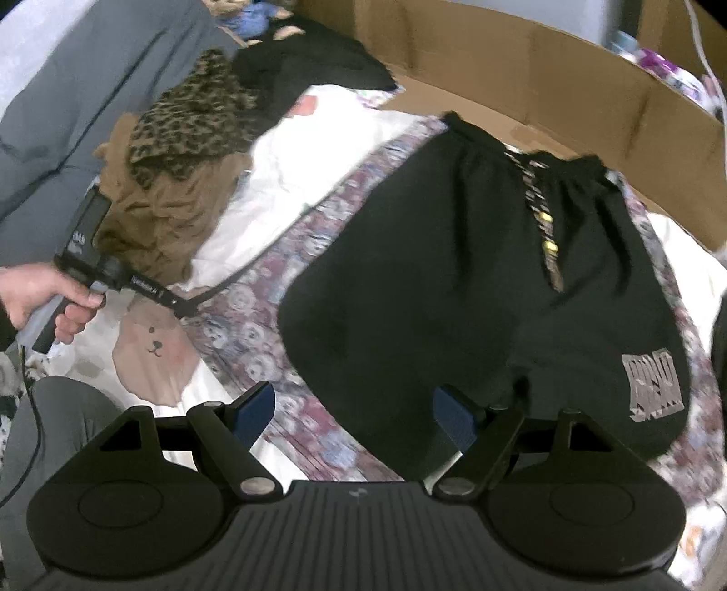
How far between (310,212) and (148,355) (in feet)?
1.041

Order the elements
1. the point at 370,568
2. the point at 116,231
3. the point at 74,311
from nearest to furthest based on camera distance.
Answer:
the point at 370,568, the point at 74,311, the point at 116,231

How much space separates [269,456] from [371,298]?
0.727 ft

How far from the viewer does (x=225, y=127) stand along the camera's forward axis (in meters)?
0.462

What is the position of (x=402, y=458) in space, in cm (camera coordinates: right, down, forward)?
(4.4, 15.4, 32.1)

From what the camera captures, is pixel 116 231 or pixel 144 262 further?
pixel 144 262

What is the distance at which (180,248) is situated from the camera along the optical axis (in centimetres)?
46.1

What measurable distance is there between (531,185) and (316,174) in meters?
0.329

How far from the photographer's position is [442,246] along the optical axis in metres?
0.420

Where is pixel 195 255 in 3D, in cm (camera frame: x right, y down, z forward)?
(-25.5, -8.1, 47.7)

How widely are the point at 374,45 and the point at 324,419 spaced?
2.694 ft

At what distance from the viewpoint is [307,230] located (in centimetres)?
46.7

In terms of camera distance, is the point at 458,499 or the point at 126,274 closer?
the point at 458,499

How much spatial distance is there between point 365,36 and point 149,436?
88.5 cm

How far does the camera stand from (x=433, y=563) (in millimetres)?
38

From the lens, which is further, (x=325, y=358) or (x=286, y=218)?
(x=286, y=218)

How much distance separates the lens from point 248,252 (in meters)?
0.472

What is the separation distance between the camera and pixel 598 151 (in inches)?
17.46

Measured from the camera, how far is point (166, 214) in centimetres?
43.4

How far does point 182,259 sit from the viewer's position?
18.30 inches

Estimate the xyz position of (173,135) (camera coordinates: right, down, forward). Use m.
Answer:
(-0.275, -0.256, 0.397)

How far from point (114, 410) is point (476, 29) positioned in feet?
2.796

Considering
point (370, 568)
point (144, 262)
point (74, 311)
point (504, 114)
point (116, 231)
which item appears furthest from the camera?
point (504, 114)
